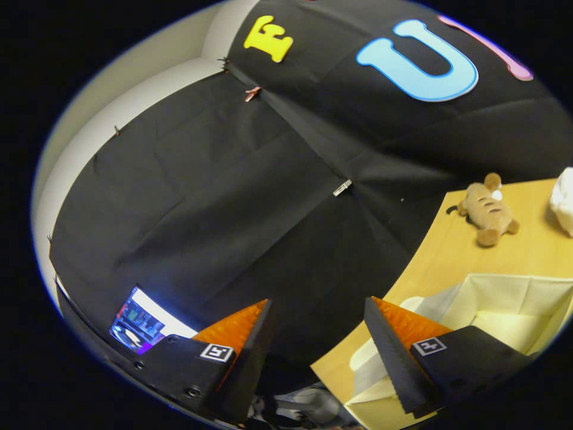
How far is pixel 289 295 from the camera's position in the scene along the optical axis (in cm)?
80.3

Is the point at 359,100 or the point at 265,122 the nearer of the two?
the point at 359,100

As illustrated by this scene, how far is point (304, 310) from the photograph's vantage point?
0.80m

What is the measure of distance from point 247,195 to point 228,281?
432 millimetres

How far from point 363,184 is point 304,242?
431mm

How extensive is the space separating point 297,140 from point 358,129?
12.32 inches

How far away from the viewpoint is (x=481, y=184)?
35.4cm

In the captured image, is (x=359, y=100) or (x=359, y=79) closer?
(x=359, y=79)

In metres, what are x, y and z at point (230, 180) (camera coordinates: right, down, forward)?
(-0.249, -0.175, 0.830)

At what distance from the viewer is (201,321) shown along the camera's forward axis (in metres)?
0.72

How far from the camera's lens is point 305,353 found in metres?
0.75

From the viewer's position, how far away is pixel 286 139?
0.91m

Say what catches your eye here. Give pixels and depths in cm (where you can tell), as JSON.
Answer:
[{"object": "pale wall", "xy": [129, 95]}, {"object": "brown plush toy", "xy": [486, 210], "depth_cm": 28.7}, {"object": "wooden table", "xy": [458, 251], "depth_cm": 35.1}, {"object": "lit screen", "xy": [141, 322]}, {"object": "box", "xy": [505, 307]}]

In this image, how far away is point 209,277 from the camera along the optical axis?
0.77 meters

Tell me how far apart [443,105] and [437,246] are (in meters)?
0.51

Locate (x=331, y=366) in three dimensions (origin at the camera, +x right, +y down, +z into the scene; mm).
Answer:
(93, 451, 350)

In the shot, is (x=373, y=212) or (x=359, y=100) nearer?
(x=359, y=100)

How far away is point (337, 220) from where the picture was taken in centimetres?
88.6
